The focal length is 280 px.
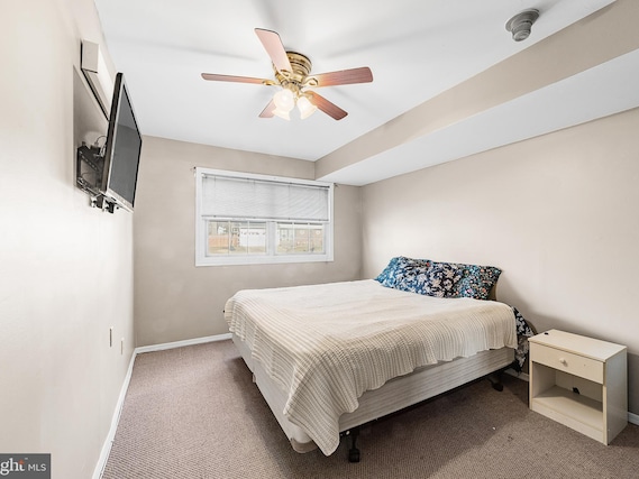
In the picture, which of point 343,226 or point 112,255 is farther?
point 343,226

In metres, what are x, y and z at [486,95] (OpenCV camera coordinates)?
(1.18, -1.01, 1.93)

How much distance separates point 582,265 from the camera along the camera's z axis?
2106mm

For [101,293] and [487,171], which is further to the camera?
[487,171]

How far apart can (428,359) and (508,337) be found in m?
0.95

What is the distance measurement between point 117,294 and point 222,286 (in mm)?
1525

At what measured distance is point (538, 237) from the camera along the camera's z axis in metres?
2.38

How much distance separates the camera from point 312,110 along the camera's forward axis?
6.69 feet

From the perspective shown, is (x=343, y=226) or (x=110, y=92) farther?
(x=343, y=226)

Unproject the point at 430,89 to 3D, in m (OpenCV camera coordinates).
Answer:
(0.89, -1.20, 2.22)

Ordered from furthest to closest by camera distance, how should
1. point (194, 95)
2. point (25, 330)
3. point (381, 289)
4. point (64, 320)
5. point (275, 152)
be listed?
point (275, 152) > point (381, 289) > point (194, 95) > point (64, 320) > point (25, 330)

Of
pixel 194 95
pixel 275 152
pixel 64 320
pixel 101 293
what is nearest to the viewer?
pixel 64 320

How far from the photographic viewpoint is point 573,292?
216 centimetres

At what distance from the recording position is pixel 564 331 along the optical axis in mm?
2208

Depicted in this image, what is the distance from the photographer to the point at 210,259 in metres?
3.63

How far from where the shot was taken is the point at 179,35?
174 cm

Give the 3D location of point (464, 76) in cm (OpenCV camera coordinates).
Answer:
(107, -120, 203)

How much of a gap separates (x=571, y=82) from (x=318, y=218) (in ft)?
10.6

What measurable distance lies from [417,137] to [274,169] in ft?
6.93

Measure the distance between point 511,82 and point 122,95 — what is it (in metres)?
2.22

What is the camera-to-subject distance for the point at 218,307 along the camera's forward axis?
364 centimetres

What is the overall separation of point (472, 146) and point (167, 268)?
3550mm

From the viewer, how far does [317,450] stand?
1.69m
